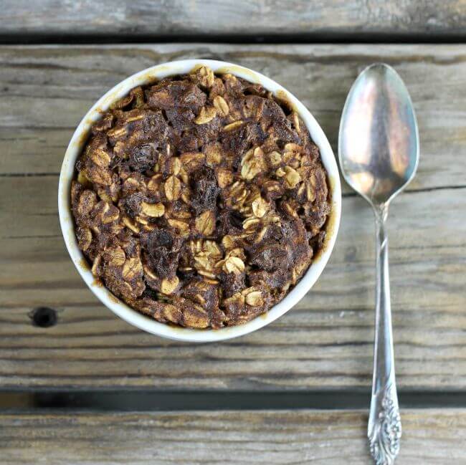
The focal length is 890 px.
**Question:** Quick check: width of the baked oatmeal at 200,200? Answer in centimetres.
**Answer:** 8.5

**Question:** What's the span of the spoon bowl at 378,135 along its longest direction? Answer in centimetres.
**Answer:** 5.5

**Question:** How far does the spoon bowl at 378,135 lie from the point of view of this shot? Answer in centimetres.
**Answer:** 34.5

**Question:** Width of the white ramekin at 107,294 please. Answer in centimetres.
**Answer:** 9.6

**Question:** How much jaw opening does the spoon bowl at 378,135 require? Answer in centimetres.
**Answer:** 3.0

